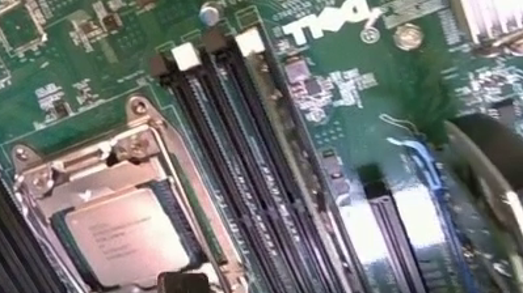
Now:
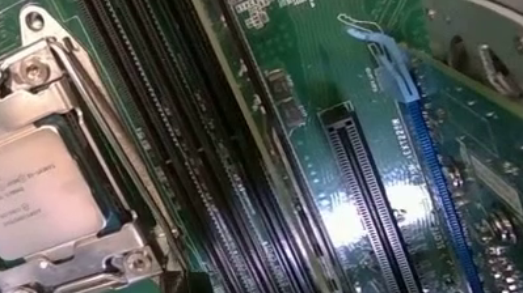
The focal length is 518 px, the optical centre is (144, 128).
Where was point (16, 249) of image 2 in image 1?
[114, 277]
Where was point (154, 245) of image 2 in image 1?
[225, 279]
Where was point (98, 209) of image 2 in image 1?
[183, 252]
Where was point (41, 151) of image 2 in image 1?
[140, 206]
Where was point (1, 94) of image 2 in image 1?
[110, 163]
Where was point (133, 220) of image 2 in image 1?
[209, 260]
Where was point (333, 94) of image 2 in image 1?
[374, 172]
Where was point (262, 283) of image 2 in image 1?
out of view
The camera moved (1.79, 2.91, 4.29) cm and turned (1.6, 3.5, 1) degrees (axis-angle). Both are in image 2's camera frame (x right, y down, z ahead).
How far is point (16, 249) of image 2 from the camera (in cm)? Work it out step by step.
In image 1: (114, 277)
Lens distortion: small
With the camera's turn undone = (114, 277) rotated by (-1.6, -3.5, -1) degrees = (84, 294)
Disparity in x = 84 - 16 = 68 px
Pixels from centre = 84 - 144 = -60 px
Depth = (focal length · move right - pixels from centre · move ahead) / disparity = (518 · 1.79 - (-60) · 4.29) / 68 = (927.22 - (-257.4)) / 68 = 1184.62 / 68 = 17.4 cm
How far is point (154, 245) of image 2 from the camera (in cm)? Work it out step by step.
In image 1: (225, 279)
Lens distortion: small
With the camera's turn undone = (225, 279) rotated by (-1.6, -3.5, -1) degrees = (196, 292)
Disparity in y = 292 - 245 = 47 px
Pixels from centre = 292 - 128 = 164 px
Depth = (focal length · move down - pixels from centre · move ahead) / disparity = (518 · 2.91 - 164 · 4.29) / 47 = (1507.38 - 703.56) / 47 = 803.82 / 47 = 17.1 cm
